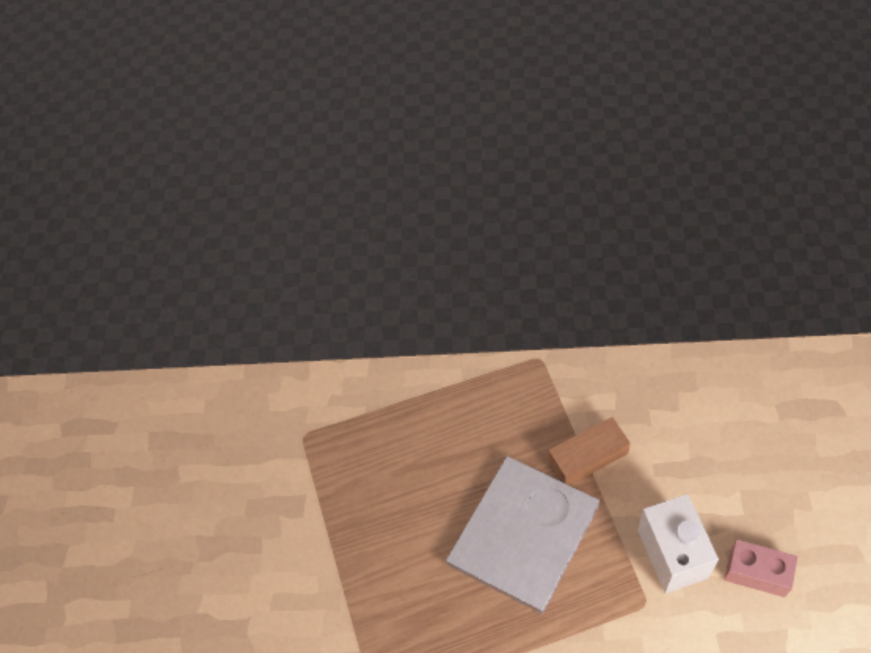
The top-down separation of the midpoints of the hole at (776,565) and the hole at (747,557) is 0.036 metres.
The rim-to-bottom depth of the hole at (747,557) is 0.009 metres.
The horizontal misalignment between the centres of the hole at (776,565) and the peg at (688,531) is 0.116 metres.
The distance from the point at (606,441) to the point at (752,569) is 0.245 metres.
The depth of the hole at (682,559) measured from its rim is 0.027 metres.
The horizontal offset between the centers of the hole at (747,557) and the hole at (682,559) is 0.087 metres.
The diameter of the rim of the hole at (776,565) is 0.021 metres.
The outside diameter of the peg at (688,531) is 0.027 metres.
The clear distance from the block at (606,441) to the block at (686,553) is 0.098 metres.
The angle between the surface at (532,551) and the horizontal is 0°.
